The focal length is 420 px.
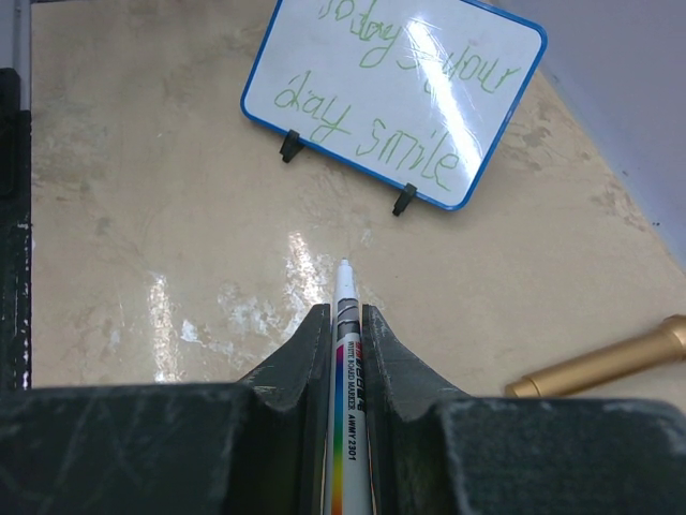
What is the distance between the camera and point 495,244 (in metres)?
0.49

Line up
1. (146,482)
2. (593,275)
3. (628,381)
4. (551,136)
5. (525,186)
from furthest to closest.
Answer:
(551,136) → (525,186) → (593,275) → (628,381) → (146,482)

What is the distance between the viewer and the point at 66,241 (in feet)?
1.44

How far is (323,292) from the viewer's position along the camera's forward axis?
0.44m

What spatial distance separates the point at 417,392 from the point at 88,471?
2.35 inches

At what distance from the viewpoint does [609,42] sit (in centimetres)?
55.7

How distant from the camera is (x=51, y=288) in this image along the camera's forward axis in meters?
0.41

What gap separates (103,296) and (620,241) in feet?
1.92

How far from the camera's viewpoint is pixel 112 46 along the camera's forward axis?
1.885 ft

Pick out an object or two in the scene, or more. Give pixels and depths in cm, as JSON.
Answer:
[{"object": "marker", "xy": [348, 398], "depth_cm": 11.4}]

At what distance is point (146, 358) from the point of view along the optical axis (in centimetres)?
39.4

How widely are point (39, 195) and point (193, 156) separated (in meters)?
0.17

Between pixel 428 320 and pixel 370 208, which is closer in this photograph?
pixel 428 320

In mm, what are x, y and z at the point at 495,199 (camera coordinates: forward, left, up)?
(519, -178, 80)

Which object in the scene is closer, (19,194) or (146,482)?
(146,482)

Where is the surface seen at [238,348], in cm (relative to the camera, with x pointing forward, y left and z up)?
(40.7, 10.9, -8.1)

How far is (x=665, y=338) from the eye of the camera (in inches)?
16.44

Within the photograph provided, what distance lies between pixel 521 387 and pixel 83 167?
529 millimetres
